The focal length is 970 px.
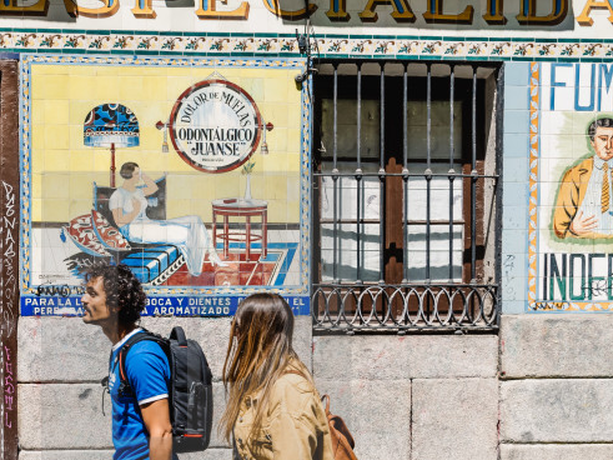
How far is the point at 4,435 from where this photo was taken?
7.44m

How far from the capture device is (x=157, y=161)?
7665mm

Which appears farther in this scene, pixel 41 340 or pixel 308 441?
pixel 41 340

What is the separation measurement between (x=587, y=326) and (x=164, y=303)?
11.4 feet

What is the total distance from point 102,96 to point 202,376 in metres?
3.64

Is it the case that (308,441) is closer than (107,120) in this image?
Yes

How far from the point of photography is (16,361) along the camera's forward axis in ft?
24.2

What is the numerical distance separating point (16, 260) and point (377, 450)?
3254 millimetres

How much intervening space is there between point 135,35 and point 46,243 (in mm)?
1784

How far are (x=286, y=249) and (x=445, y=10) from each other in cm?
233

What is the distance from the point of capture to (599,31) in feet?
27.6

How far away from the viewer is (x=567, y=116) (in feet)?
27.3

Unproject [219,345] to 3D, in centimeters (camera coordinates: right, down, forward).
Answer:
(-70, 92, 764)

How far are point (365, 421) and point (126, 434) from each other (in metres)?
3.52

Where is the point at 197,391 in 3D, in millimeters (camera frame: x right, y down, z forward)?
(-522, 778, 4584)

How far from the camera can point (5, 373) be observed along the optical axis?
7430 mm

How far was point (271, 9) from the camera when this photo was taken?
26.0 feet

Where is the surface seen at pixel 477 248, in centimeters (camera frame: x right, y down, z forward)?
(144, 17, 845)

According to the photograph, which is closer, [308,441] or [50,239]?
[308,441]

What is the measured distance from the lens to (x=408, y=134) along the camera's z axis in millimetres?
8443

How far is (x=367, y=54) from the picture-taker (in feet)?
26.5
